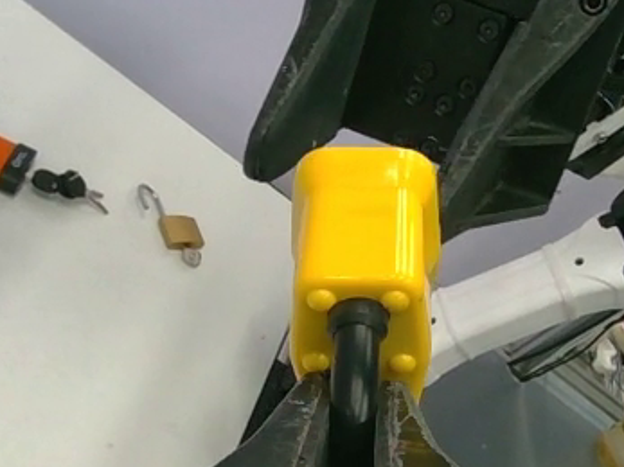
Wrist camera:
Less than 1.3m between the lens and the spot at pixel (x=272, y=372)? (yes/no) Yes.
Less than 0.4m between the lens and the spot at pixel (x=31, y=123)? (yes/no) No.
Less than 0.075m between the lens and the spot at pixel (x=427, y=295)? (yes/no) No.
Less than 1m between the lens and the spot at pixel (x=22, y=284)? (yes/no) Yes.
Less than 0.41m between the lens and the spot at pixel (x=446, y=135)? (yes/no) Yes.
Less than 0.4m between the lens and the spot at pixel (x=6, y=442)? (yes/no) No.
